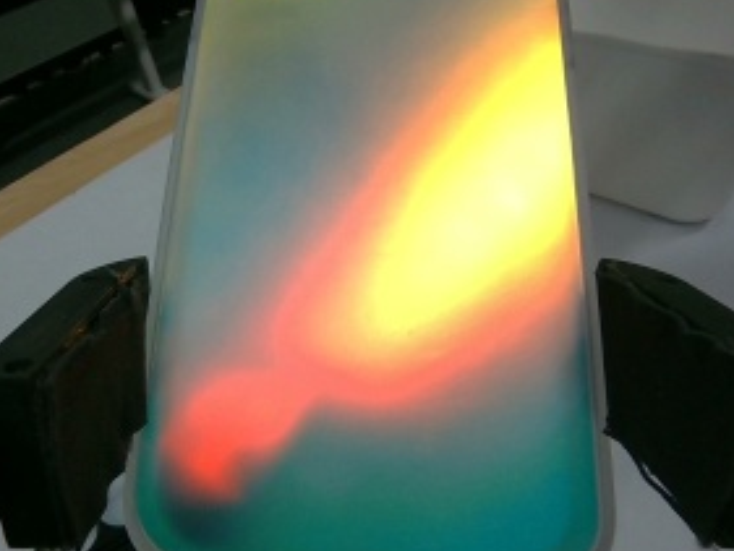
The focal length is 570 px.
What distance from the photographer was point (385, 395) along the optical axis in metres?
0.087

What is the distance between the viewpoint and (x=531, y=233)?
9.3 centimetres

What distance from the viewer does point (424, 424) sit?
87 millimetres

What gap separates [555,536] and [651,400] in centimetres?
2.4

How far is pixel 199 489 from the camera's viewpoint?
8.2cm

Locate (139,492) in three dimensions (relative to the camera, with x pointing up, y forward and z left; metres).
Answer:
(-0.032, 0.082, 0.034)

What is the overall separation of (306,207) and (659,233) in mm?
270

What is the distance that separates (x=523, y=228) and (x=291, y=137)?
1.63 inches

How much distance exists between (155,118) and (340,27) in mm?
434

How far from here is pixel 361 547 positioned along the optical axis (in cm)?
8.3

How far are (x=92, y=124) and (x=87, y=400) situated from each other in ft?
6.393

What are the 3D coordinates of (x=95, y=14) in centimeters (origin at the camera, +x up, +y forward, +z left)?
(76.0, 157.5, 78.9)

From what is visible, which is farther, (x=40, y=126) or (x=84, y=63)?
(x=84, y=63)

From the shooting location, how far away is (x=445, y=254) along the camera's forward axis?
0.092 metres

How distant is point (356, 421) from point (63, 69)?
2.276 metres

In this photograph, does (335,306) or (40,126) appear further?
(40,126)

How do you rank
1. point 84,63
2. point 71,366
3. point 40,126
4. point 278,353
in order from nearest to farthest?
point 71,366 < point 278,353 < point 40,126 < point 84,63

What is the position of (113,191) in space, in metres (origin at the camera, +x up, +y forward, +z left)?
(0.058, 0.382, 0.177)

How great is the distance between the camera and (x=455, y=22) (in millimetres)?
104

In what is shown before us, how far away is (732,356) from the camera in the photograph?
0.066m

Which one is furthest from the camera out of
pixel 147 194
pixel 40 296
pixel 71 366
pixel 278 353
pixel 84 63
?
pixel 84 63

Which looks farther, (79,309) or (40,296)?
(40,296)

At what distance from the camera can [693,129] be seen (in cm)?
27.2
